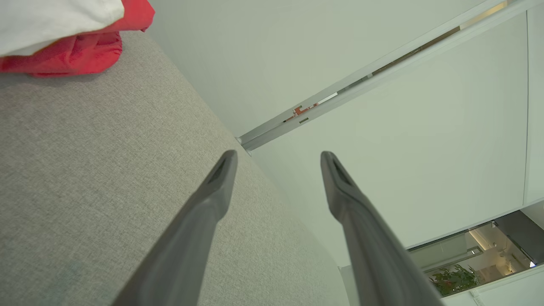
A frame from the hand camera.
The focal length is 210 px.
[request] Between the garment at column 72, row 51 and pixel column 251, row 31, which is further from where the shot was taken?
[reply] It would be pixel column 251, row 31.
[request] In three-dimensional space, how far apart are the garment at column 72, row 51 and pixel column 500, row 130?
[reply] Straight line: 1211 mm.
[request] Find the real distance, not the image one, between pixel column 218, row 133 and pixel column 190, row 82.
[reply] 380 mm or so.
[request] Which sits in front relative to the camera, pixel column 218, row 133 or pixel column 190, row 82?
[reply] Pixel column 218, row 133 is closer to the camera.
[request] Estimate the distance that separates pixel column 406, row 121 and pixel column 74, row 114.
[reply] approx 882 mm
[request] what depth is pixel column 74, row 114 at
[reply] Roughly 181 mm.
